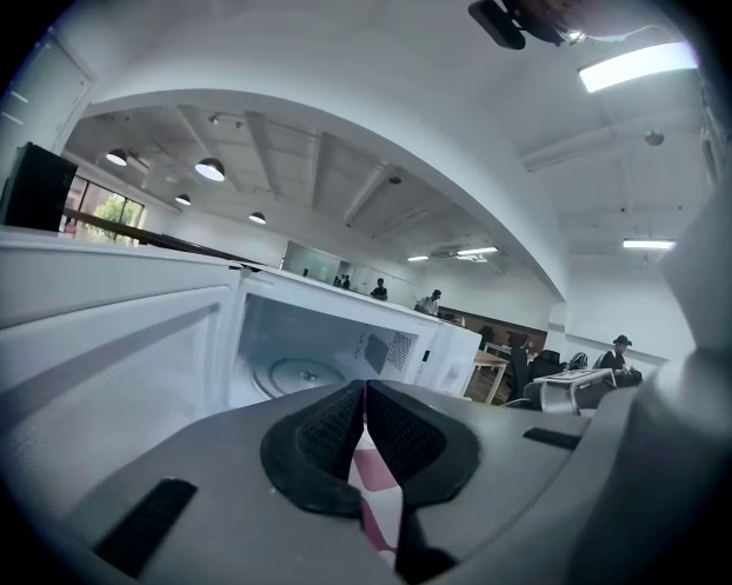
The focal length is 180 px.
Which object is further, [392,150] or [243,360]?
[392,150]

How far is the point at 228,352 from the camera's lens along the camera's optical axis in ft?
0.601

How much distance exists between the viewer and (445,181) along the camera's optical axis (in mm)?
1360

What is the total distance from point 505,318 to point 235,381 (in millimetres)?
5335

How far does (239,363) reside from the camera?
0.293 meters

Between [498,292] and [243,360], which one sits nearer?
[243,360]

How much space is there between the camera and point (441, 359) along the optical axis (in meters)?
0.289

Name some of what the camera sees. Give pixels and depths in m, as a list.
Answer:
- turntable [303,373]: 0.368 m

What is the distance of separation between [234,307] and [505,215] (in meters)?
2.406

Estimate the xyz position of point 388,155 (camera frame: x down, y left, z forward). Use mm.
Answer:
(-1149, -195, 1276)

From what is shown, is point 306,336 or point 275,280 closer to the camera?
point 275,280

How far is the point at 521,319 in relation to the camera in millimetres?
3587

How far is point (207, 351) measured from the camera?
0.142 meters

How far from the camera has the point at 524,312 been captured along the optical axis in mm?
3571

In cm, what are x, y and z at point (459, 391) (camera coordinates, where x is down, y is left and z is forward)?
(20.4, -19.4, 31.6)

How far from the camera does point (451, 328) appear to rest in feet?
0.964

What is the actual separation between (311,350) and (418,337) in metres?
0.318

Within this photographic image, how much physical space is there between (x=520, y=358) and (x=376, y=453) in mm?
1953
